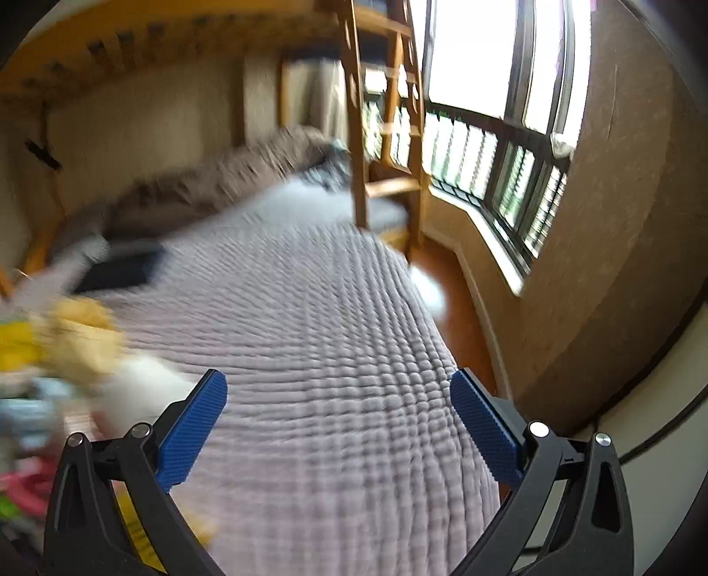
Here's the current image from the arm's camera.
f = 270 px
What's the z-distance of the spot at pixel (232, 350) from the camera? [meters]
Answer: 0.210
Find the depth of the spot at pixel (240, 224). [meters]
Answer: 1.088
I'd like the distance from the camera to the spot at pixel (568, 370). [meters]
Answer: 0.640
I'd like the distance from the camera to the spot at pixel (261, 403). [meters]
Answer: 0.179
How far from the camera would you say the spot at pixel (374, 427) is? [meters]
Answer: 0.169
